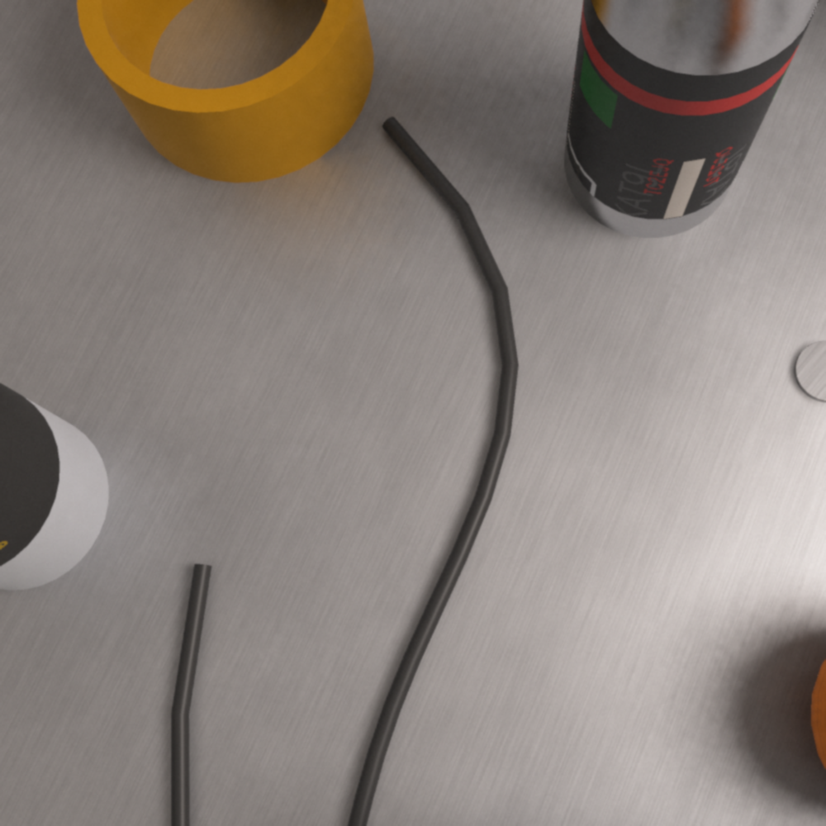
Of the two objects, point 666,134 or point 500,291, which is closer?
point 666,134

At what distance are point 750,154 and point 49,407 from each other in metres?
0.26

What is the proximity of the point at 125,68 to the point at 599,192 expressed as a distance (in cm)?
15.7

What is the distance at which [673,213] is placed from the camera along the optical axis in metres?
0.33

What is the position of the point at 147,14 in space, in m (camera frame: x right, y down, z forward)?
(-0.096, -0.144, 0.374)

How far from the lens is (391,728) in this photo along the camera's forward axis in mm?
315

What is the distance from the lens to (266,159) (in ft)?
1.17

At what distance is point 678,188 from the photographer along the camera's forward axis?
0.32 meters

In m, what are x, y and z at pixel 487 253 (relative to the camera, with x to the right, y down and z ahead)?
(0.025, -0.054, 0.350)

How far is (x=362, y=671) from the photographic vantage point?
325 millimetres

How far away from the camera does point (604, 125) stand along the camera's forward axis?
0.30 meters

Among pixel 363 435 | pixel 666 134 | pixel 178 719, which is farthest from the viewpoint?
pixel 363 435

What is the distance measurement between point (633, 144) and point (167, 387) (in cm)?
17.2

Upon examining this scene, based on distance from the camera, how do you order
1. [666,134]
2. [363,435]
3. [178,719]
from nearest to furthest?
[666,134] < [178,719] < [363,435]

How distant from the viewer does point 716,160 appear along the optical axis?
11.95 inches

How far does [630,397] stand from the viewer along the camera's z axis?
0.34 m

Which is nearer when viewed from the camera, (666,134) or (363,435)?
(666,134)

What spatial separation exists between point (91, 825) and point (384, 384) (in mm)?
167

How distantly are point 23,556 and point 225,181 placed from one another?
0.489 feet

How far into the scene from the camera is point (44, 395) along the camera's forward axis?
14.02 inches

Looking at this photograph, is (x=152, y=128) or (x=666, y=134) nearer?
(x=666, y=134)

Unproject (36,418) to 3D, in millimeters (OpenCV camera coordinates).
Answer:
(-110, 2, 303)

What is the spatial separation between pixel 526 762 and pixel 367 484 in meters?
0.10
